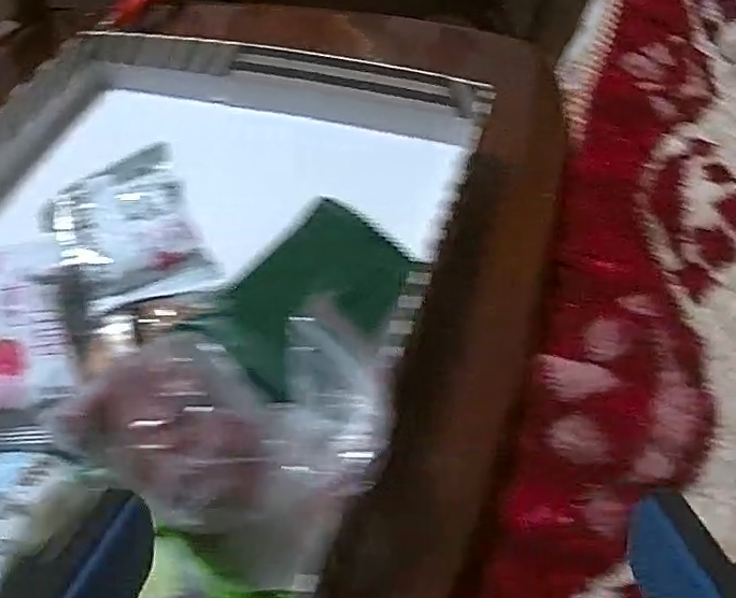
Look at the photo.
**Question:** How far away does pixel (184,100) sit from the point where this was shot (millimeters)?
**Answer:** Pixel (184,100) sits about 331 millimeters away.

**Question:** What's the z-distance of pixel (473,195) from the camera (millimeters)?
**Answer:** It's 288 millimeters away.

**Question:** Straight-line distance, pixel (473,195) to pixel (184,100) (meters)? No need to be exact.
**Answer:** Roughly 0.16 meters in a straight line.

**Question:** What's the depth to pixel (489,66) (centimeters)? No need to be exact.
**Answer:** I'd say 35 centimeters.

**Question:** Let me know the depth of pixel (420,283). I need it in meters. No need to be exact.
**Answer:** That's 0.21 meters.

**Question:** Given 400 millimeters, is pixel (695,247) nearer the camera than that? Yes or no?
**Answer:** Yes

